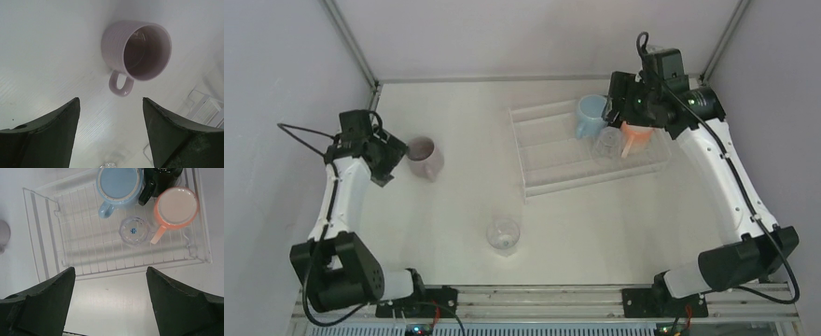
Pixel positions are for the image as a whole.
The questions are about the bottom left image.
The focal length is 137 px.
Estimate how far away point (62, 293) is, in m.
0.107
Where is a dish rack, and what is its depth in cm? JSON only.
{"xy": [69, 237], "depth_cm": 46.9}
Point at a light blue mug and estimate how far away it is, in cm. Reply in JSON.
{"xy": [117, 183], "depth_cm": 28.9}
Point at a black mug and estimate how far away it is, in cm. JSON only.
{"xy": [157, 178], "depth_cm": 26.5}
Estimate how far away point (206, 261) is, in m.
0.291
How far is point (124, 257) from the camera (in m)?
0.430
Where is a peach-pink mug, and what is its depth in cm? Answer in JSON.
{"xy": [177, 204], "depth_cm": 26.3}
